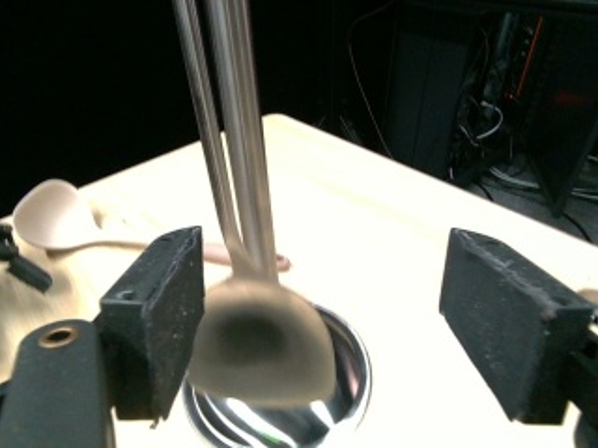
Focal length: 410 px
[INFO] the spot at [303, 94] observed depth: 152.3cm
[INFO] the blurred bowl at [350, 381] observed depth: 31.0cm
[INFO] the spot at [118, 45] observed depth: 102.7cm
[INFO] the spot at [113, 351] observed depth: 6.7cm
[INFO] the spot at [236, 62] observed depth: 17.8cm
